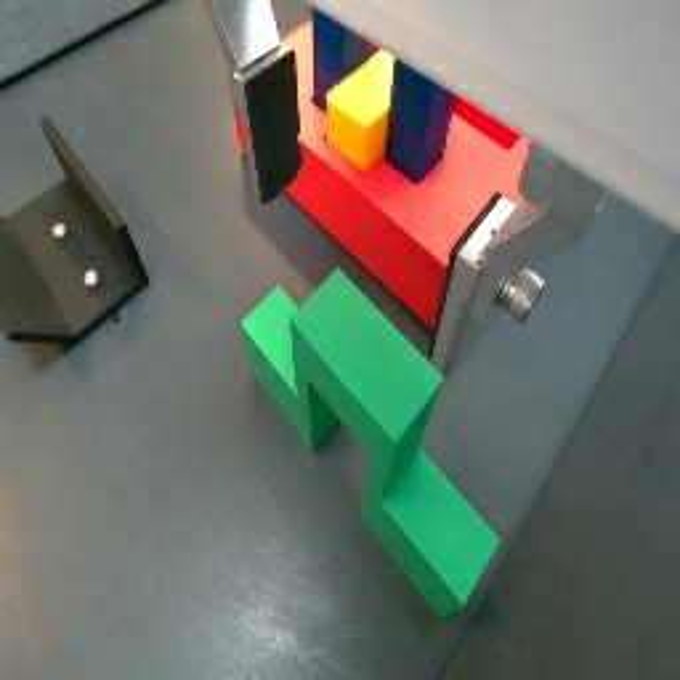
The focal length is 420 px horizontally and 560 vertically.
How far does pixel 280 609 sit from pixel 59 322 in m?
0.209

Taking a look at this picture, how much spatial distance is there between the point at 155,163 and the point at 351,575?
0.307 metres

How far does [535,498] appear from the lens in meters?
0.249

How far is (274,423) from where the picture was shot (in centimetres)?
26.7

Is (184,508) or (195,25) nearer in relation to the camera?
(184,508)

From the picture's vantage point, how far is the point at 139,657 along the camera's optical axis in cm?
21.4

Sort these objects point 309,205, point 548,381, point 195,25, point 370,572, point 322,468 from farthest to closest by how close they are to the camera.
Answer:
point 195,25 → point 309,205 → point 548,381 → point 322,468 → point 370,572

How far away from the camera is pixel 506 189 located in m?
0.278

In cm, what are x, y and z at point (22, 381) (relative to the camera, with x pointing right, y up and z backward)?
(-21.0, -2.1, -27.9)

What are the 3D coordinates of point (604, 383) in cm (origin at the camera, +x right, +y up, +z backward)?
(17.6, -2.1, -26.6)

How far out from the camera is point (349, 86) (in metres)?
0.279

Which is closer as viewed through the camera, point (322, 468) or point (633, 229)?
point (322, 468)

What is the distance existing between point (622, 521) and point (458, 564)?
0.085 meters

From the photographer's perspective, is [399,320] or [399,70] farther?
[399,320]

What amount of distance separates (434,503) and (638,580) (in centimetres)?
8.9

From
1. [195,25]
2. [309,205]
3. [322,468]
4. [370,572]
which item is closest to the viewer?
[370,572]

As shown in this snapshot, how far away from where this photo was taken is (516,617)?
200mm

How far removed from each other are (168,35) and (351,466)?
0.414m

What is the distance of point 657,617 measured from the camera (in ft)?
0.549

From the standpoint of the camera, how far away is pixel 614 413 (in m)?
0.246

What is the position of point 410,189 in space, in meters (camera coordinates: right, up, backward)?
(0.052, 0.075, -0.278)

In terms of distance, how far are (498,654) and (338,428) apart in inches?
4.90

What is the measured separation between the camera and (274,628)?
22.0 centimetres
